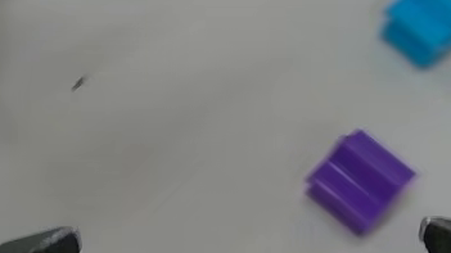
Dragging the purple cube at <360, 179> to the right in the image: away from the centre or toward the centre? Answer: Away from the centre.
Sorting by position in the frame with the lowest in the image listed first, which of the purple cube at <360, 179> or the blue cube at <425, 19> comes first? Answer: The purple cube.
Moving your eyes upward from the bottom of the picture, which do you hit first: the blue cube at <425, 19> or the purple cube at <360, 179>? Answer: The purple cube.
If you were moving the purple cube at <360, 179> instead, would you move it right or left, as the camera sees it, to put it dead centre? Answer: Left.
